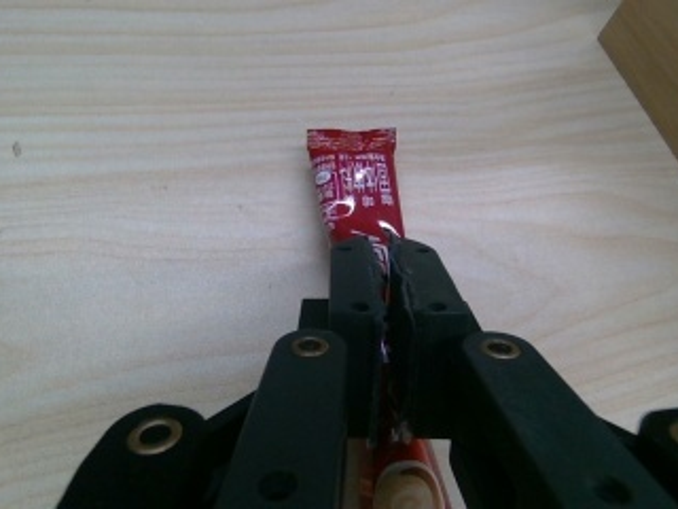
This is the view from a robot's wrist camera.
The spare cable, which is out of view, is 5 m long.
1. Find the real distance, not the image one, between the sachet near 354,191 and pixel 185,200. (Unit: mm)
Approx. 53 mm.
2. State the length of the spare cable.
5 m
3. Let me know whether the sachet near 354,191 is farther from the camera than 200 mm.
No.
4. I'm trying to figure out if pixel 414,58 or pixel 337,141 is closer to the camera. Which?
Pixel 337,141.
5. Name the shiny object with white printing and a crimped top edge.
A red stick packet.
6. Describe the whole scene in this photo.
A black gripper with brass-coloured ring fittings reaches over a pale wood-grain surface. Between and beneath its jaws lies a narrow, shiny packet with white printing. Part of a brown object shows in the upper right corner.
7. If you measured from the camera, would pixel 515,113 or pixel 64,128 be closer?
Pixel 64,128.
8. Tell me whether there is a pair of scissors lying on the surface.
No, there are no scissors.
